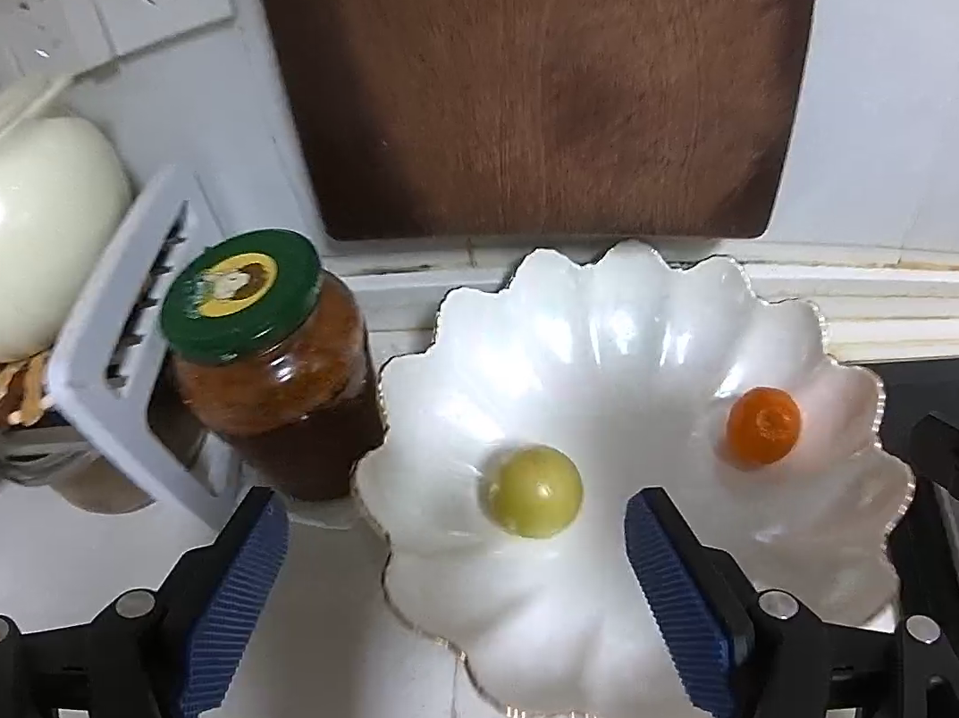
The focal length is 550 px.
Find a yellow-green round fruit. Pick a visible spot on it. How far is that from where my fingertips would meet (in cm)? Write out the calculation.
Where the fingertips would meet: at (454, 492), depth ≈ 13.1 cm
Yellow-green round fruit: at (533, 490), depth ≈ 25.5 cm
Forward = object depth - fingertip depth = 25.5 - 13.1 = 12.4 cm
Right of the fingertips ≈ 3.7 cm
Down from the fingertips ≈ 3.3 cm
Total distance = sqrt(forward^2 + right^2 + down^2) = sqrt(12.4^2 + 3.7^2 + 3.3^2) = 13.4 cm
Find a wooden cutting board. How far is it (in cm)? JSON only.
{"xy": [533, 12], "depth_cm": 21.2}
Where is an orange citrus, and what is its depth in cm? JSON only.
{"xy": [763, 425], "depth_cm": 26.4}
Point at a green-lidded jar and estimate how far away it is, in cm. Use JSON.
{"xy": [274, 361], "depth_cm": 23.1}
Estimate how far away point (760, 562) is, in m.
0.246
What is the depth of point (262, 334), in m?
0.217
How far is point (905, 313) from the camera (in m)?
0.339
